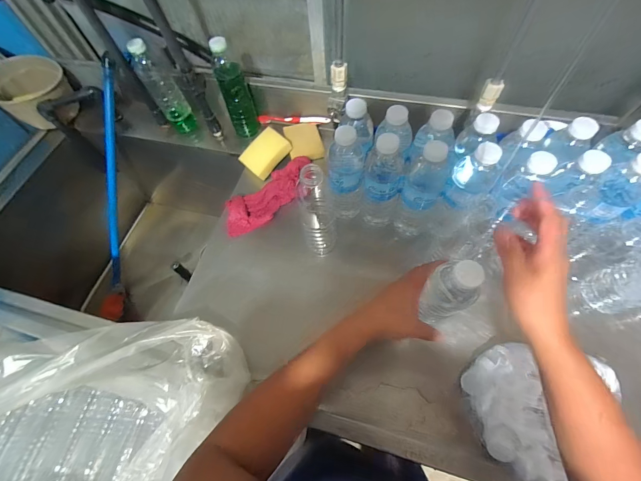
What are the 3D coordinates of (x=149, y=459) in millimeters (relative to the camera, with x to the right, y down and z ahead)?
(-276, 352, 484)

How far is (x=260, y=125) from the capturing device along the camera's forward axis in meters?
0.741

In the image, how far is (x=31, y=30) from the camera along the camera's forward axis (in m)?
0.755

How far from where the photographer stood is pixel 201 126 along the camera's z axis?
0.753m

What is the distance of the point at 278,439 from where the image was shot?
33.0 cm

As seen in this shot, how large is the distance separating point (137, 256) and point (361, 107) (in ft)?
2.911

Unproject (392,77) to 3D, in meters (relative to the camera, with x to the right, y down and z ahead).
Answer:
(0.165, -0.374, 0.682)

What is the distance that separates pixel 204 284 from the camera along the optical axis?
0.564 m

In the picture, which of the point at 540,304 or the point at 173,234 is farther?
the point at 173,234

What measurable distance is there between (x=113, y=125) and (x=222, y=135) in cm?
29.0

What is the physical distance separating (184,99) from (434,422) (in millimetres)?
815

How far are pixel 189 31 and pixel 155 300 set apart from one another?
80.8 centimetres

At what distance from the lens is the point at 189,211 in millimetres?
1094

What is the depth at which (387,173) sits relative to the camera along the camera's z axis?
467mm

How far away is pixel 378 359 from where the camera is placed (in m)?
0.491

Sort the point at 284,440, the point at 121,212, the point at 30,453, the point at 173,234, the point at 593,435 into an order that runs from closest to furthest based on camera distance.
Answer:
the point at 593,435
the point at 284,440
the point at 30,453
the point at 121,212
the point at 173,234

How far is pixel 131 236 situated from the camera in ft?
3.298

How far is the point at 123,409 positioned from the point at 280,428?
519 millimetres

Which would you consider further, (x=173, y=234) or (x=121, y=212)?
(x=173, y=234)

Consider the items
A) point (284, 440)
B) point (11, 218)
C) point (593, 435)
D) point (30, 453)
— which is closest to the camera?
point (593, 435)

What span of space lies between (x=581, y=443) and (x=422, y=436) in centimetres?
20.8

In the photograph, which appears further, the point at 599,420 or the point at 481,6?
the point at 481,6

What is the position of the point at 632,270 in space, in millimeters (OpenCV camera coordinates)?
(423, 41, 407)
